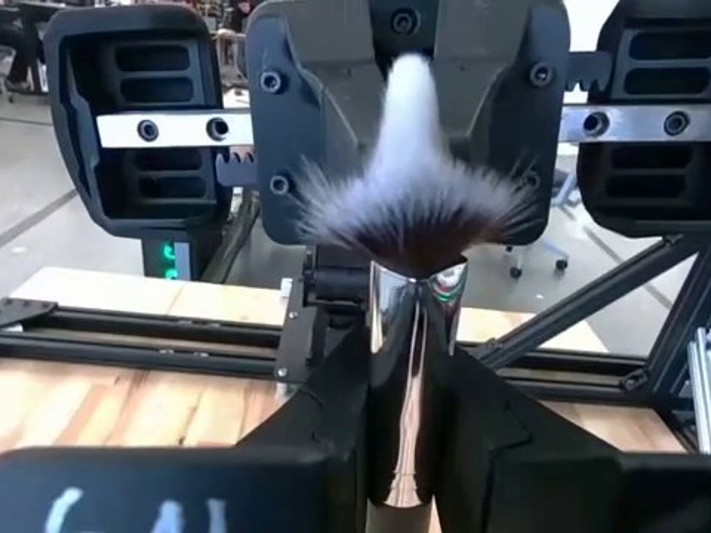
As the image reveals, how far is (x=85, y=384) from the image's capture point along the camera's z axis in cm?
47.1

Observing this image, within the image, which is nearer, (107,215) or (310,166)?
(310,166)

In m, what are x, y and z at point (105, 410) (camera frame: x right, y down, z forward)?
(-0.232, 0.134, 0.443)

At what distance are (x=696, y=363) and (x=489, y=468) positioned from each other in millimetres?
539

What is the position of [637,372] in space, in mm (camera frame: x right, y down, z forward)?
(318, 119, 534)

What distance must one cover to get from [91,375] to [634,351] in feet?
2.073

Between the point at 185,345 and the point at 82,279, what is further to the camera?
the point at 82,279

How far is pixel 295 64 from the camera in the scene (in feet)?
0.348

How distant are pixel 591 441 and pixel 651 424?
551mm

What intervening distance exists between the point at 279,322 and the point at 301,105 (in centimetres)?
49.4

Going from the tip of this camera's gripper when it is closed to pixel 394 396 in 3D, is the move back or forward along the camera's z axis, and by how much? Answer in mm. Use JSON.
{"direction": "back", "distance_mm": 32}

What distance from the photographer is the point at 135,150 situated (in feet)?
0.458

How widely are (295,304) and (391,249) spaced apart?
0.534 meters

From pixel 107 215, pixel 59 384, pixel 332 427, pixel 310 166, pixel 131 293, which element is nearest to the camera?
pixel 332 427

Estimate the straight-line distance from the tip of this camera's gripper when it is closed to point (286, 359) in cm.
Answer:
40.6

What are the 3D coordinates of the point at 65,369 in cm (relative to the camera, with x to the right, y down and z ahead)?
(-29.5, 10.5, 48.5)

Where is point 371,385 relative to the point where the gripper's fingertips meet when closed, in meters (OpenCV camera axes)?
(-0.008, 0.000, -0.030)

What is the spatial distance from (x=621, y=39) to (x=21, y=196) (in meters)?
3.651

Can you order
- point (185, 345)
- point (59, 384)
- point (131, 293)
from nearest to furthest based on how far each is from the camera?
point (59, 384), point (185, 345), point (131, 293)

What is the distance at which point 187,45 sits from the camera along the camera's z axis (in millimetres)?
131

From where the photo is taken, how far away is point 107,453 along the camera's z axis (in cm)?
3.4

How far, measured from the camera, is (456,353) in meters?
0.091

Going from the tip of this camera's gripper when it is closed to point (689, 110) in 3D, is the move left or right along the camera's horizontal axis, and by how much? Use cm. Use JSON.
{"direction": "right", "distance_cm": 7.5}

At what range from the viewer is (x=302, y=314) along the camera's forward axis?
56.9 cm

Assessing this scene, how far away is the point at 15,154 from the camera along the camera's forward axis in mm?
3725

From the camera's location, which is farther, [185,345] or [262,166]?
[185,345]

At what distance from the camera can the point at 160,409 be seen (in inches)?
17.82
